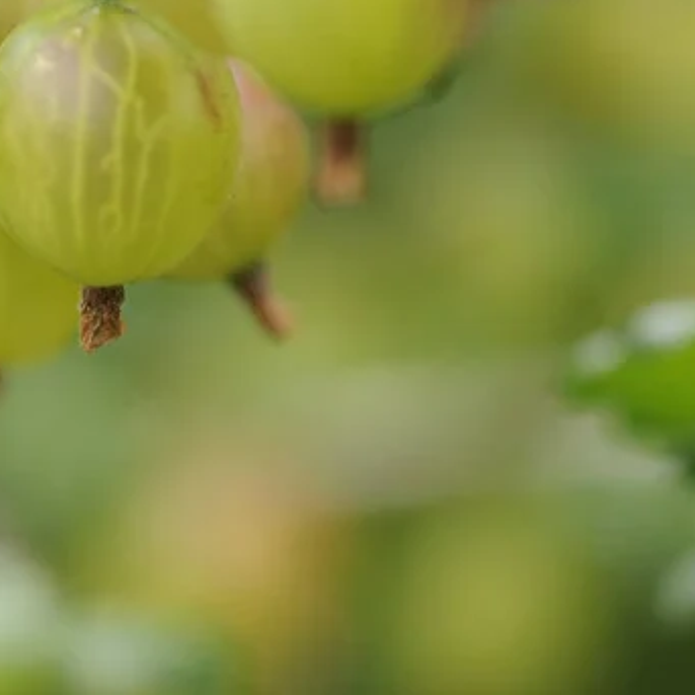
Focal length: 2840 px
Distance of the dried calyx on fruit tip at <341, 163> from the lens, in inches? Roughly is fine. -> ~7 in
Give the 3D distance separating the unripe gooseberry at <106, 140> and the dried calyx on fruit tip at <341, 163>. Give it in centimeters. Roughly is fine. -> ~2 cm
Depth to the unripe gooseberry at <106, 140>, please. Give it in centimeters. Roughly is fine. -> ~18 cm
